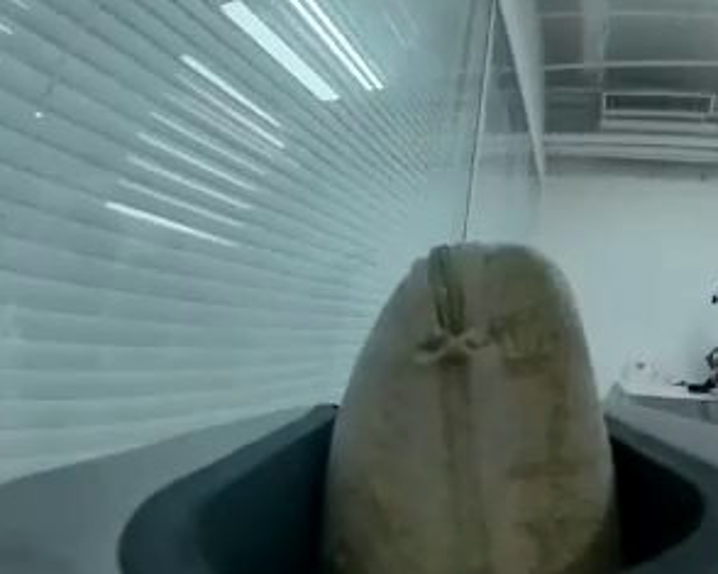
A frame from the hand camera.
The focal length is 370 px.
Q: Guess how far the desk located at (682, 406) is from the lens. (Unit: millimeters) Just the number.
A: 2342
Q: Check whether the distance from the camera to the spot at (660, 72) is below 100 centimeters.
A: no
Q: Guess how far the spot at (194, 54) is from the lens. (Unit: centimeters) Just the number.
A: 29.8
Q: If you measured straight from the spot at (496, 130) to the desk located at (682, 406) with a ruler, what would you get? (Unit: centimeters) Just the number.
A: 290.4
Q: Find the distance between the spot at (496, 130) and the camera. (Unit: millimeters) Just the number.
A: 1280
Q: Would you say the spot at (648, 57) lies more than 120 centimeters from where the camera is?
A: yes
